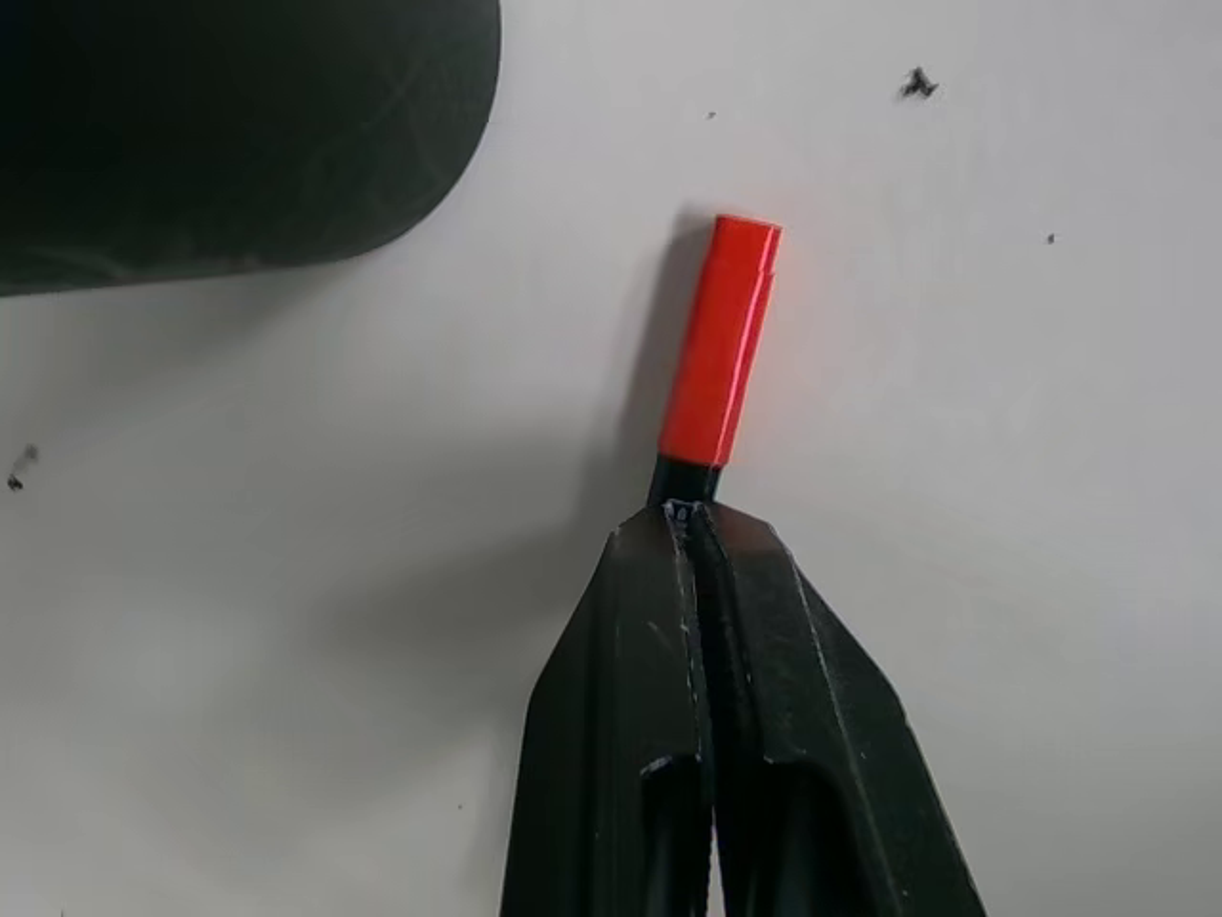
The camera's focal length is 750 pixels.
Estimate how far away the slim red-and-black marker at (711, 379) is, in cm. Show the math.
Actual size ≈ 3.7 cm
Opposite edges: (682, 499), (750, 220)
Size in the image = √((750 − 682)² + (499 − 220)²) = 287 px
Depth = focal length × actual size / size in the image = 750 × 3.7 / 287 = 9.7 cm
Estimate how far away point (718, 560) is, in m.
0.082
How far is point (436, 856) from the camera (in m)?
0.130
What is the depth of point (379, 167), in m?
0.076
